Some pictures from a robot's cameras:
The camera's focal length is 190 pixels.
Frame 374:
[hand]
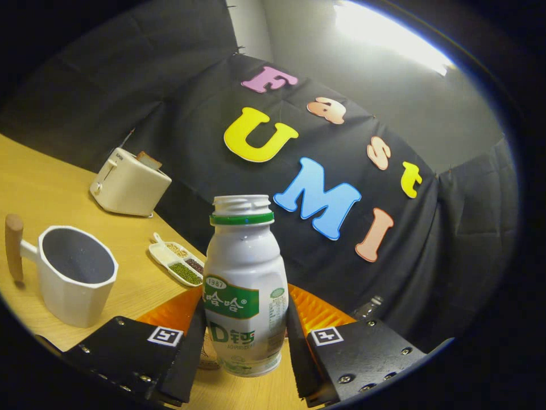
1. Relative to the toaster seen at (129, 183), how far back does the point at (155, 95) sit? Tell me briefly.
The gap is 0.293 m.
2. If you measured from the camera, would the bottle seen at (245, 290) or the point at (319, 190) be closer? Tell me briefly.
Looks like the bottle seen at (245, 290).
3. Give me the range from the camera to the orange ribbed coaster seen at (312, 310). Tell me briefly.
Estimated at 0.096 m.
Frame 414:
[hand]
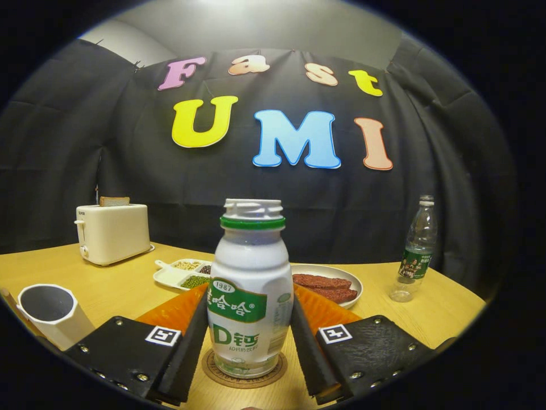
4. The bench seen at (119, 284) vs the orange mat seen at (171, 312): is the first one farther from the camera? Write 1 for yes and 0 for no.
1
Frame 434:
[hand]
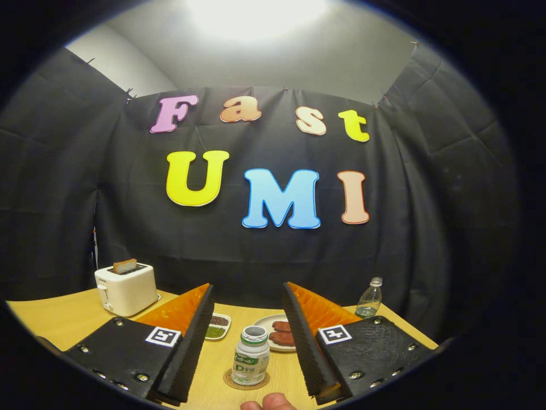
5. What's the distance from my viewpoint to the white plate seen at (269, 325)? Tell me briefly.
Roughly 0.442 m.
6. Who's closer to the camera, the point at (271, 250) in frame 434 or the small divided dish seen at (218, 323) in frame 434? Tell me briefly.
The small divided dish seen at (218, 323) in frame 434 sits closer.
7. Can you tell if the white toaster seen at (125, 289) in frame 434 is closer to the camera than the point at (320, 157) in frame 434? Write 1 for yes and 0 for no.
1
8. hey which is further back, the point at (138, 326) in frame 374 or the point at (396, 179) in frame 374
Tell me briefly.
I think the point at (396, 179) in frame 374.
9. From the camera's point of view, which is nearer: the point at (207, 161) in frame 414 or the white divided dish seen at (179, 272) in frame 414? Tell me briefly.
Pretty sure it's the white divided dish seen at (179, 272) in frame 414.
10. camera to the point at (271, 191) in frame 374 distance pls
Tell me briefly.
Maybe 0.736 m.
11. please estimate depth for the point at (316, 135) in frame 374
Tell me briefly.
The point at (316, 135) in frame 374 sits about 0.796 m away.
